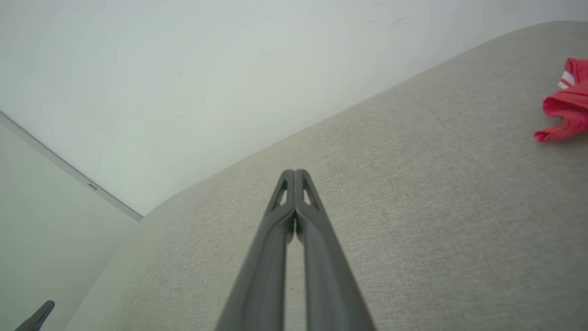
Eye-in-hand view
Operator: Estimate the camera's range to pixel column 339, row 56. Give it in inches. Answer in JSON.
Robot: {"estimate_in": 21.8}
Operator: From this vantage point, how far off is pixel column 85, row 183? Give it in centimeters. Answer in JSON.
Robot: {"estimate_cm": 93.2}
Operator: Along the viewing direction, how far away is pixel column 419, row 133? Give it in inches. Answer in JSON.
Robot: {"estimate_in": 11.0}
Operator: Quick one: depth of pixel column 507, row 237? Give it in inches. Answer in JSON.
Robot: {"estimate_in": 6.3}
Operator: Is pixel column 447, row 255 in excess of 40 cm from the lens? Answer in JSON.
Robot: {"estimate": false}
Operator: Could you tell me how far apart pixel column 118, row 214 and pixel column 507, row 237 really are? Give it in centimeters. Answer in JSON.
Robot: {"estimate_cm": 128.7}
